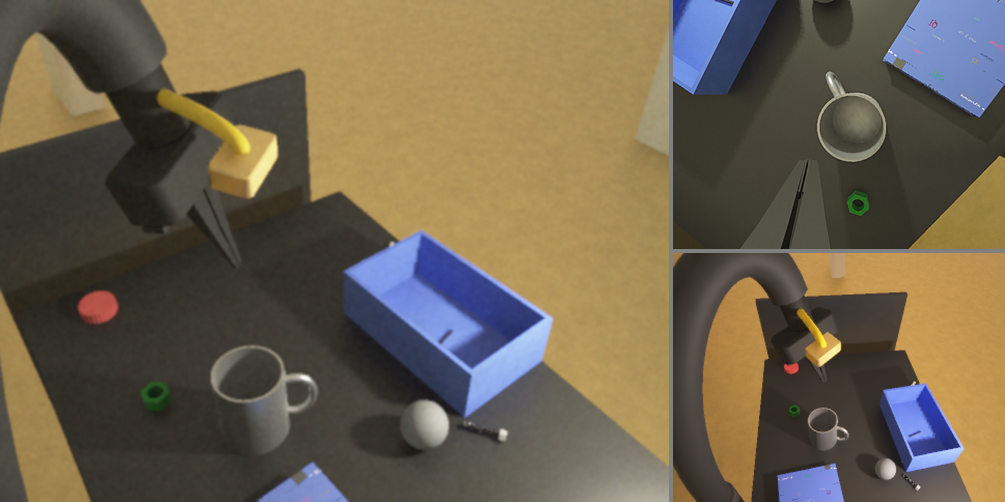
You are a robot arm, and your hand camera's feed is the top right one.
From the lens, the nut located at (855, 208) is about 40.5 centimetres away.
The mug located at (850, 123) sits 39.4 centimetres from the camera.
The book located at (969, 46) lies at roughly 33.8 centimetres from the camera.
In this image, the depth of pixel (789, 149) is roughly 41.9 centimetres.
The mug located at (850, 123) and the nut located at (855, 208) sit about 13.9 centimetres from each other.
Of pixel (747, 222) and pixel (837, 80), the shallower in depth is pixel (837, 80).
Relative to the camera, pixel (881, 55) sits at a depth of 37.8 centimetres.
